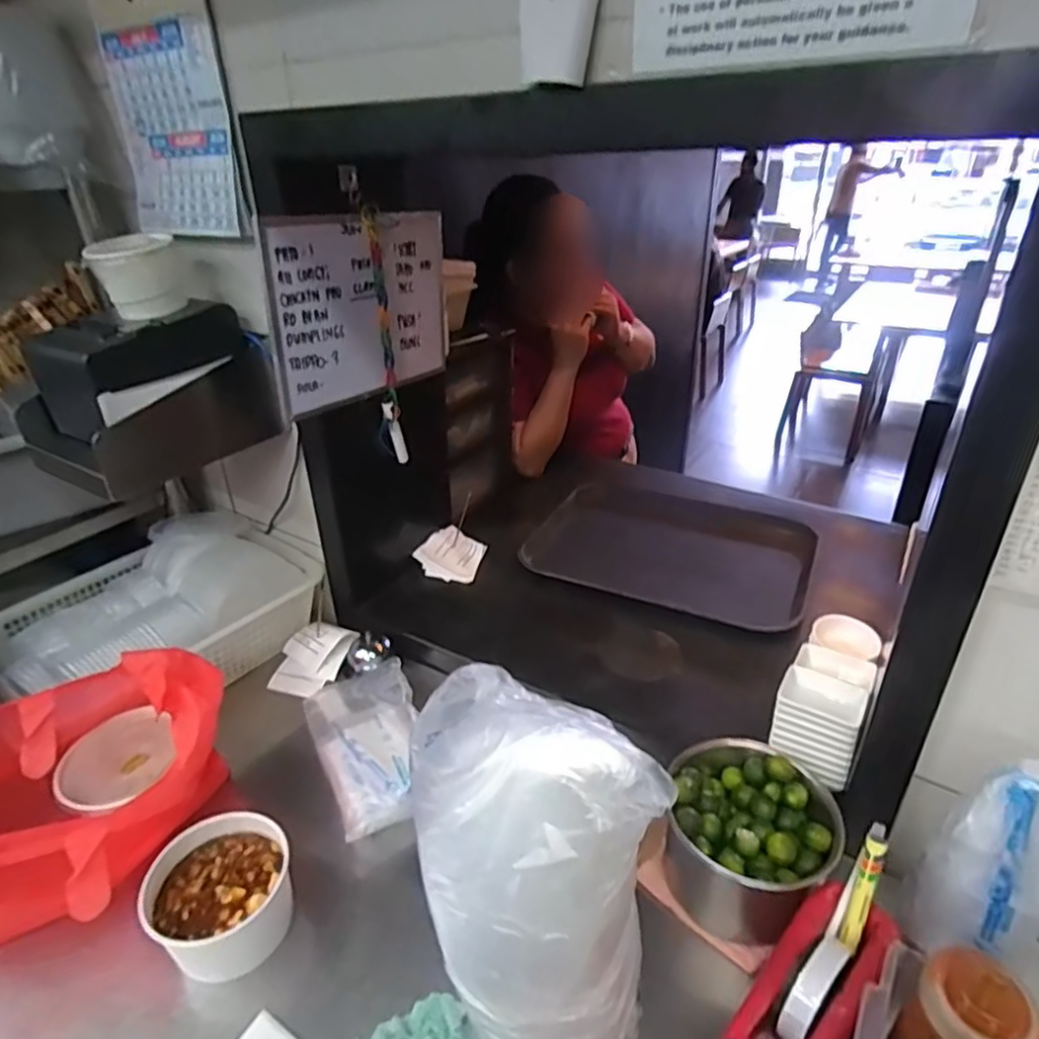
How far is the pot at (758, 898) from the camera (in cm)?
62.3
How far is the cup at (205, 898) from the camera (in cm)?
60.3
